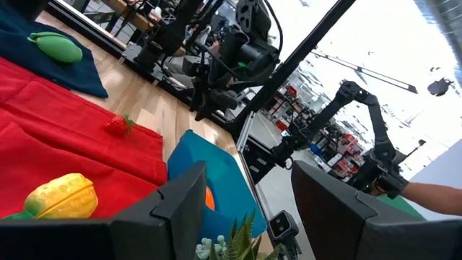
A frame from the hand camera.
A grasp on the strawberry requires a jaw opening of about 0.03m.
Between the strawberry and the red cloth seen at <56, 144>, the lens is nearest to the red cloth.
